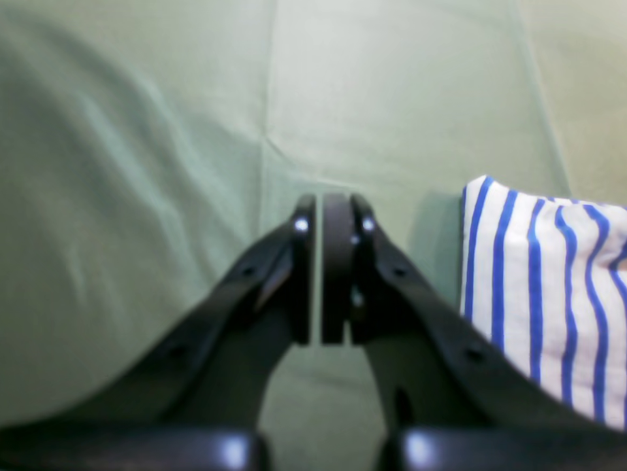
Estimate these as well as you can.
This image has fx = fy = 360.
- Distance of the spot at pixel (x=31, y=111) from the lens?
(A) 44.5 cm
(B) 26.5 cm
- B
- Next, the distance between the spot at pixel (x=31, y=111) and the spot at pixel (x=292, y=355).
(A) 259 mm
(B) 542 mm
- A
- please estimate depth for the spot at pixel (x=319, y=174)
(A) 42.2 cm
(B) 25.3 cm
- B
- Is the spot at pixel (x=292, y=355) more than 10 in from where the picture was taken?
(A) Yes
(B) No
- B
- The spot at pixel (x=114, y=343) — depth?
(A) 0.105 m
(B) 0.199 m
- B
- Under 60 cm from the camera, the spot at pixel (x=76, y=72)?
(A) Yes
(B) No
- A
